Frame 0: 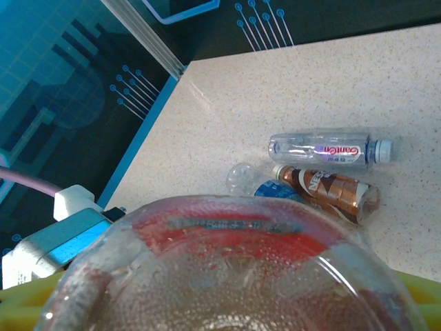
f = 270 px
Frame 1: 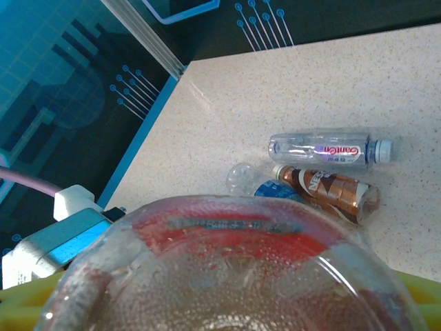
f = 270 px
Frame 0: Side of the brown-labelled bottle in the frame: right.
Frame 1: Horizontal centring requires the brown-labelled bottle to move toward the left.
